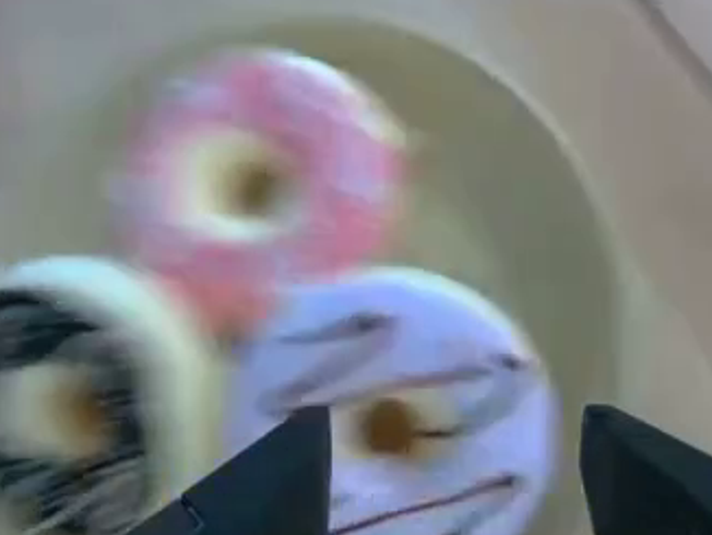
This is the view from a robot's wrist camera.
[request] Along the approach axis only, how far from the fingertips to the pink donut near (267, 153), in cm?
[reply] Roughly 11.1 centimeters
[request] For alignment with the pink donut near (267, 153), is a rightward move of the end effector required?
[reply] No
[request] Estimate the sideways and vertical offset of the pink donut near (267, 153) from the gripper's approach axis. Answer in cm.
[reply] Left: 4.9 centimeters; up: 3.0 centimeters
